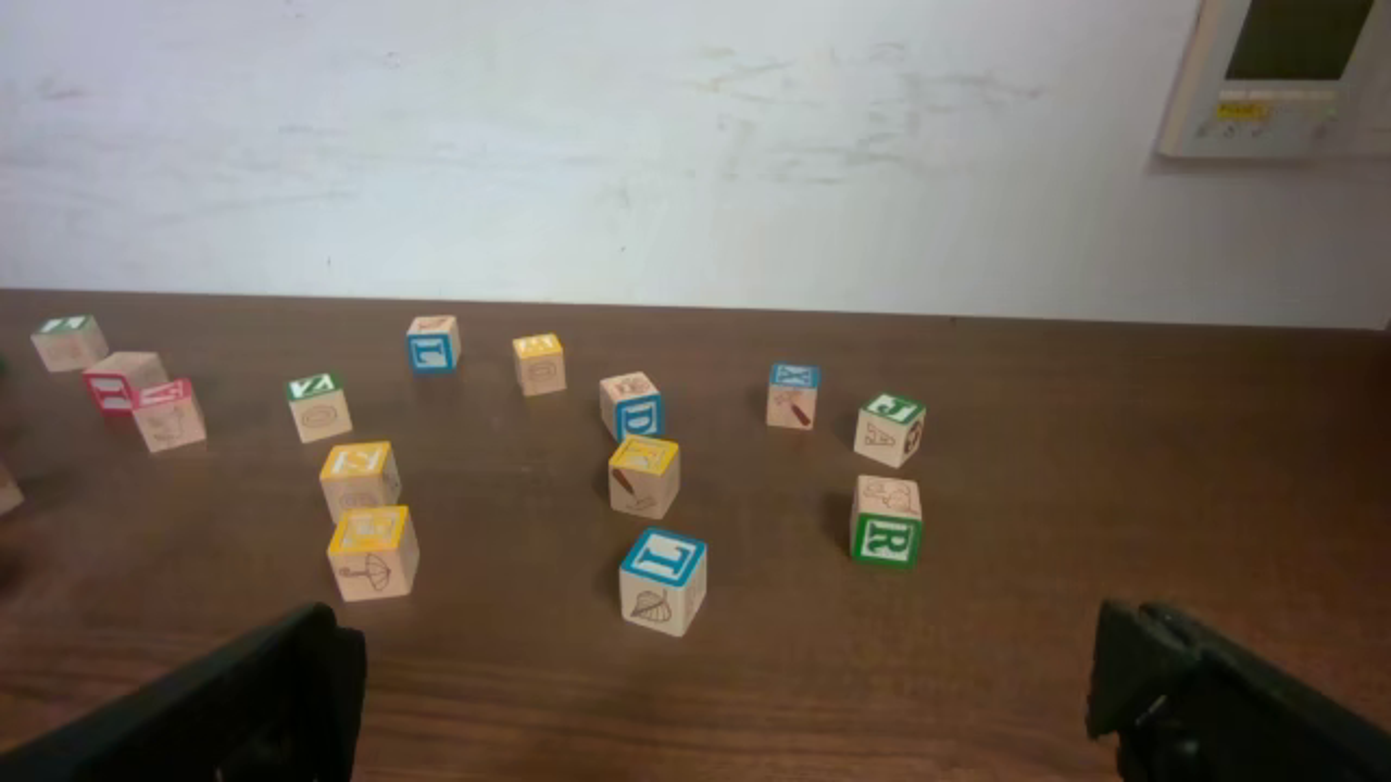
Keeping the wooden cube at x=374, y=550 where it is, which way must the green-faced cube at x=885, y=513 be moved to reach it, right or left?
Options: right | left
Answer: left
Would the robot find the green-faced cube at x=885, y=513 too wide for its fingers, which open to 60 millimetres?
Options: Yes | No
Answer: No
